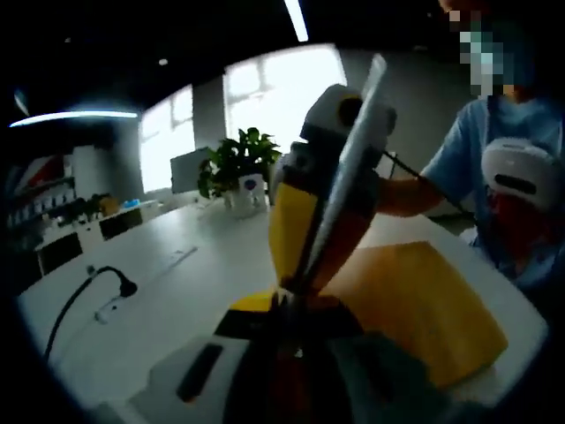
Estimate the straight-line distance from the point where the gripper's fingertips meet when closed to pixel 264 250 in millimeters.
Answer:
225

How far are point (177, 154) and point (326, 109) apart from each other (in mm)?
3463

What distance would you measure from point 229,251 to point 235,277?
0.357 feet

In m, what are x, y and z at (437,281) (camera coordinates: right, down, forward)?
(0.152, 0.073, 0.132)

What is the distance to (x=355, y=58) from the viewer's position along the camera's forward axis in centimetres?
186.9

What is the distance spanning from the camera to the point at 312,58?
6.621 feet

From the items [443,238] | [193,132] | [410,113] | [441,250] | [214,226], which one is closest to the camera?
[441,250]

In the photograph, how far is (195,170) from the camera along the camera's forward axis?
241.9cm

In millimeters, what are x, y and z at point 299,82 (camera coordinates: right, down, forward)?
(166, -1804, 2171)

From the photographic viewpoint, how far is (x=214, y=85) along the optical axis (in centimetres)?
234.8

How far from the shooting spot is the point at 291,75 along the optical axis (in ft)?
7.09

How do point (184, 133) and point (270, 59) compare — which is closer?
point (270, 59)

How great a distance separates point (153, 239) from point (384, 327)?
615 millimetres

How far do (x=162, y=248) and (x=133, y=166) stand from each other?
14.331ft

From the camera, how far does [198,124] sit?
2556 mm

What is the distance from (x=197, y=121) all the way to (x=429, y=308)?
3.32 metres

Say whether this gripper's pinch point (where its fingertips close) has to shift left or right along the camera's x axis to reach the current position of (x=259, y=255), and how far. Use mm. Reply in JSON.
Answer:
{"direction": "left", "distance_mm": 50}

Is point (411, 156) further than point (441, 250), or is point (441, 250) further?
point (411, 156)

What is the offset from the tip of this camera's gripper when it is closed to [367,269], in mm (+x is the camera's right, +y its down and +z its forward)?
(92, 16, 62)

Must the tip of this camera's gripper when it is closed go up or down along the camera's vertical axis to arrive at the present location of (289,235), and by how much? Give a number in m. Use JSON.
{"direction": "up", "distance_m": 0.040}

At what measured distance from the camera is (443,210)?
203.3 centimetres

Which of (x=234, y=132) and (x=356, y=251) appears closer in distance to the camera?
(x=356, y=251)

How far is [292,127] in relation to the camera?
7.759ft

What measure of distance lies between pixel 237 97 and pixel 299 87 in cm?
96.7

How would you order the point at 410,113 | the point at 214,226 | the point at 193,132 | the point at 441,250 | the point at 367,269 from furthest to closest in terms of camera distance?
the point at 193,132 > the point at 410,113 > the point at 214,226 > the point at 441,250 > the point at 367,269

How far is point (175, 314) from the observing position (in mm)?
173

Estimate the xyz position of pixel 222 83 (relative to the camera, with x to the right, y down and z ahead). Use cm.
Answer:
(-105.6, -202.6, 232.1)
